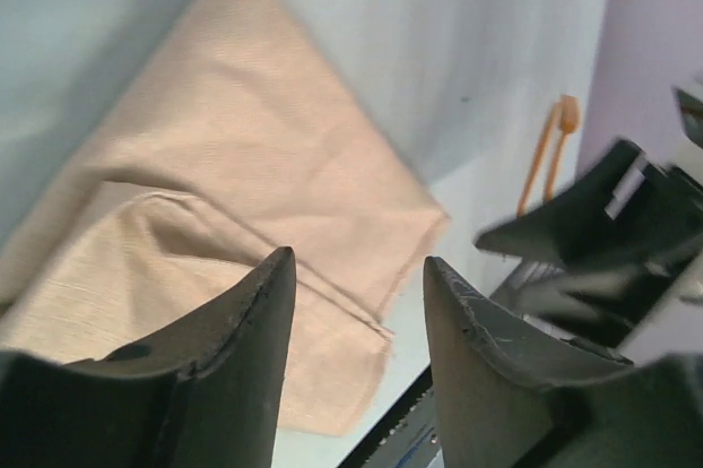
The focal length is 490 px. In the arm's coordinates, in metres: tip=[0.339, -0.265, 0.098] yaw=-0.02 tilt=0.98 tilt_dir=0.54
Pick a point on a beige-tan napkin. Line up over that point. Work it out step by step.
Beige-tan napkin: at (236, 164)
Spot straight below the gripper: (193, 197)
Offset right in the image ≈ 0.025 m
Offset up in the image ≈ 0.007 m
Image right, in the arm's axes = (cos(yaw), sin(yaw)) = (cos(-0.02), sin(-0.02)) = (1.000, -0.020)
Image up, in the arm's axes = (-sin(yaw), cos(yaw)) = (0.020, 1.000)
Move = offset right · image right + offset up · image up = 0.025 · (1.000, -0.020) + 0.007 · (0.020, 1.000) = (0.025, 0.007) m
Goal = tip + move = (0.339, -0.265) + (0.025, 0.007) = (0.364, -0.258) m
Length of the move = √(0.025² + 0.007²) = 0.026 m
Already lined up (within 0.02 m)? 0.026 ≥ 0.02, so no
